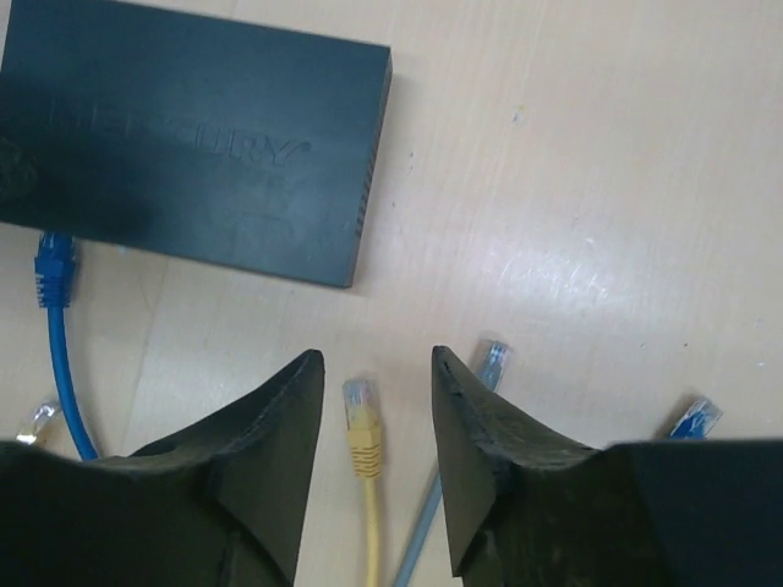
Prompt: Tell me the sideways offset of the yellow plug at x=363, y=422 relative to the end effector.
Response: 0.3 inches to the left

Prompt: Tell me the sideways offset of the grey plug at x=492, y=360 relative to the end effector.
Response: 1.9 inches to the right

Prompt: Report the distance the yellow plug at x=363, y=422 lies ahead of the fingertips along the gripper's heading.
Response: around 0.5 inches

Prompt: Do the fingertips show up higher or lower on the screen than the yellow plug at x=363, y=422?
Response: higher

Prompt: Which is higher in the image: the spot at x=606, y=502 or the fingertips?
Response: the fingertips

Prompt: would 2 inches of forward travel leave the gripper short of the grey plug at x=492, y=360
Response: nope

